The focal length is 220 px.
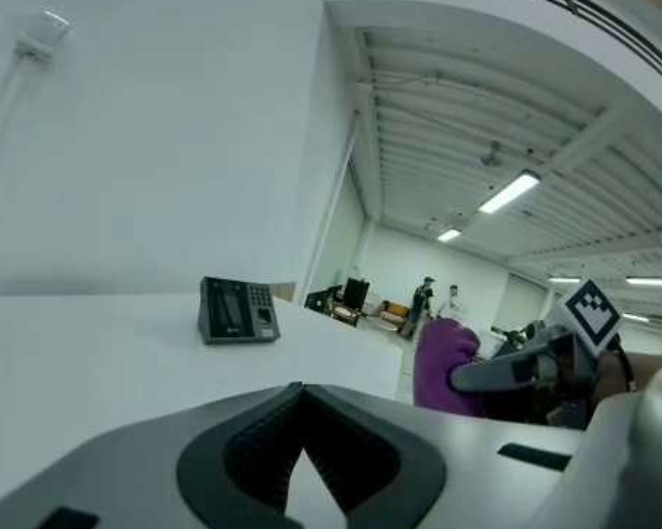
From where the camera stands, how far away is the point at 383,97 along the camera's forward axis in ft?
6.401

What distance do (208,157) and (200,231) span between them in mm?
261

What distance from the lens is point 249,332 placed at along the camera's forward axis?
0.388 m

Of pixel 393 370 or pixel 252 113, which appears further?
pixel 252 113

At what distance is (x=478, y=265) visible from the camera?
4.807 m

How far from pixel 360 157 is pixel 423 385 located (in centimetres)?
312.6

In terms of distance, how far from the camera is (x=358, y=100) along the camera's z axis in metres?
1.810

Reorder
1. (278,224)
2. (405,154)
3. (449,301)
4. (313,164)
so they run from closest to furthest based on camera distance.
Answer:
(278,224), (313,164), (405,154), (449,301)

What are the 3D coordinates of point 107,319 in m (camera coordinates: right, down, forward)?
(-0.396, 0.093, 0.268)

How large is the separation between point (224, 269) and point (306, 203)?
83.7 cm

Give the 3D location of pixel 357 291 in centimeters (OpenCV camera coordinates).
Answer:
(47.8, 48.2, 395.2)

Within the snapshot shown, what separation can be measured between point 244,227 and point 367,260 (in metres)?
4.197

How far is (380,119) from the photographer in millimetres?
2309

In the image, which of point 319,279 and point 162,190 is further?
point 319,279

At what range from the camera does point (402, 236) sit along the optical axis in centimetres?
497.1

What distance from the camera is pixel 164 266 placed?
1.898ft

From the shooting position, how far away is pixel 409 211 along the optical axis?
4.724m

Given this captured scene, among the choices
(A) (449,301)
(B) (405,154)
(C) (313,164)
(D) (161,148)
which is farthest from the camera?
(A) (449,301)

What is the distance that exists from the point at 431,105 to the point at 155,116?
2.325 m

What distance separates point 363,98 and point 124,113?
2.000 m

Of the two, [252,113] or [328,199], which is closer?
[252,113]

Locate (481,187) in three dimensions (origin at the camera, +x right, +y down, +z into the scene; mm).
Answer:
(2189, -1121, 2891)

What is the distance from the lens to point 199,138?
0.576 metres
